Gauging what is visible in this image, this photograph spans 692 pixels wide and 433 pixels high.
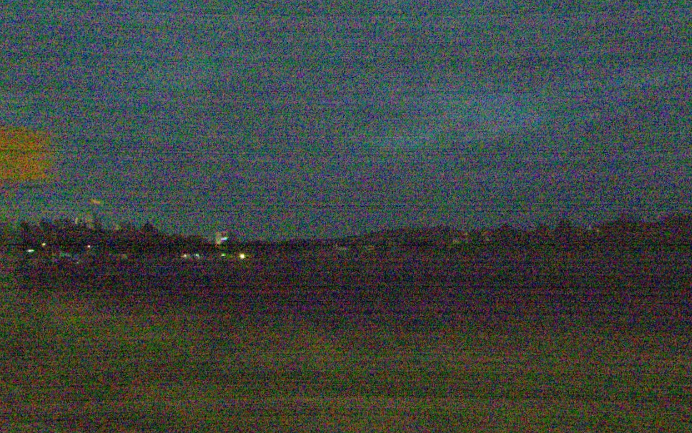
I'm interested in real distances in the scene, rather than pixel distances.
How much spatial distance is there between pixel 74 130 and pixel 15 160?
0.74m

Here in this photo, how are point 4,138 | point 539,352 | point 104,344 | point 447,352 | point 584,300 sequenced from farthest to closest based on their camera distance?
point 584,300, point 447,352, point 539,352, point 4,138, point 104,344

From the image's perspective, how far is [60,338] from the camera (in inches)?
213

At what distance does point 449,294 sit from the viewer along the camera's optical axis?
25280mm

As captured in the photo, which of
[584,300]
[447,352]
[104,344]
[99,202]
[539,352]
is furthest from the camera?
[584,300]

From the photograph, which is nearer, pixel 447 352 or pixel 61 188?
pixel 61 188

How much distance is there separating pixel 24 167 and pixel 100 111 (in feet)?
3.72

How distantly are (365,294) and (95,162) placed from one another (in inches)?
836

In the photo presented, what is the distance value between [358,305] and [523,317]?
7867 mm

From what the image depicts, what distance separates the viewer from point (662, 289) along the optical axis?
78.1ft

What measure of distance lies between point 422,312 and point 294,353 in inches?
280

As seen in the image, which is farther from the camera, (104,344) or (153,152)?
(153,152)

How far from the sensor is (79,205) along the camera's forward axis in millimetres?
7056

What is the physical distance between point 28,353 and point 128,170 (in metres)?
2.63

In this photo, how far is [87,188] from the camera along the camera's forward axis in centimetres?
704

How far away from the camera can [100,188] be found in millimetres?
7151

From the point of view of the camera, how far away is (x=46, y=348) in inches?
214

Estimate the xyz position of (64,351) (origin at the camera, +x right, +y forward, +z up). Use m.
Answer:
(-2.75, 5.36, -1.28)

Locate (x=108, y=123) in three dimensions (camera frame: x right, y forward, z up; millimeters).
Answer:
(-3050, 7185, 1133)

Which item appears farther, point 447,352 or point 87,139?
point 447,352

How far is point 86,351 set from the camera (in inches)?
207

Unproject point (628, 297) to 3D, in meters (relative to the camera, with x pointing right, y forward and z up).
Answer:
(10.51, 19.80, -2.89)

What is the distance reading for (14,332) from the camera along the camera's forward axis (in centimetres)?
571
